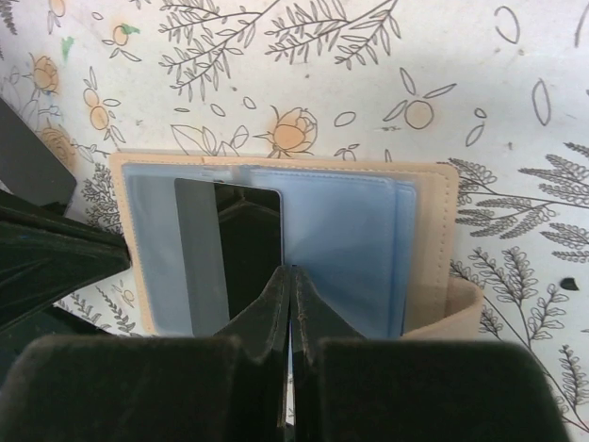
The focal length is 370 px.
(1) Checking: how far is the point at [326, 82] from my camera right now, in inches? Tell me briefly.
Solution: 5 inches.
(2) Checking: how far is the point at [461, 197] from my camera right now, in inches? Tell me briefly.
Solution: 5 inches.
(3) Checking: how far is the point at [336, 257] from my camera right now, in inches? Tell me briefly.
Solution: 6 inches.
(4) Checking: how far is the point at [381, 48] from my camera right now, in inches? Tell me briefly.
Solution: 5 inches.
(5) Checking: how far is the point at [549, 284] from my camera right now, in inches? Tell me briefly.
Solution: 5 inches.
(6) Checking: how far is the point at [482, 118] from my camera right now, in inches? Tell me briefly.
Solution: 5 inches.
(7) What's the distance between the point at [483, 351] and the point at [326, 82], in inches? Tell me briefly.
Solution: Somewhere around 5 inches.
